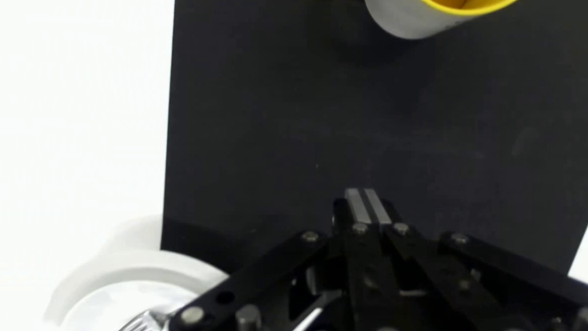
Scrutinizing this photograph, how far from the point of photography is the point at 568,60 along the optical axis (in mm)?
266

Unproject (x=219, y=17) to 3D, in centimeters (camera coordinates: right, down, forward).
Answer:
(-5.8, -11.5, 27.0)

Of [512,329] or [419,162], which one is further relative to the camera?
[419,162]

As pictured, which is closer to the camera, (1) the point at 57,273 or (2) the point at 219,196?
(2) the point at 219,196

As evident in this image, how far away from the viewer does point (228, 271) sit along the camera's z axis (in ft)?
1.056

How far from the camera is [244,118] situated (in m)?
0.288

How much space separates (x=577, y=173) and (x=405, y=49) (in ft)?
0.584

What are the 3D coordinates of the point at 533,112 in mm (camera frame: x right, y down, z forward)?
(192, -42, 276)

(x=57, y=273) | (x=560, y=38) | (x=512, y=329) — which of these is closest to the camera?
(x=512, y=329)

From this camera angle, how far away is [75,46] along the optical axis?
28.1 centimetres

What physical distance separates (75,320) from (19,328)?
3.52 inches

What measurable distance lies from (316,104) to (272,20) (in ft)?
0.241

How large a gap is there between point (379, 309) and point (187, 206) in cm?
25.8

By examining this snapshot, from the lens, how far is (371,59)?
272 mm

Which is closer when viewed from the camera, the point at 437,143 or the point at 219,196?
the point at 437,143

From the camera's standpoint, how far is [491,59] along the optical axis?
0.268m

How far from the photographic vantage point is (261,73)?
0.914ft

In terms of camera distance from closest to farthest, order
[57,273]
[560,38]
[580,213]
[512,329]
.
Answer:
[512,329]
[560,38]
[580,213]
[57,273]

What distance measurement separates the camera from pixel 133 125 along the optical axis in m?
0.294

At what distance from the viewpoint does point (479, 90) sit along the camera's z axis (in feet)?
0.899

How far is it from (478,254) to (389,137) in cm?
18.5

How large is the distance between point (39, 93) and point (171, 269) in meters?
0.186

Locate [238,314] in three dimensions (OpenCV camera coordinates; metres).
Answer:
(-0.014, 0.037, 0.084)
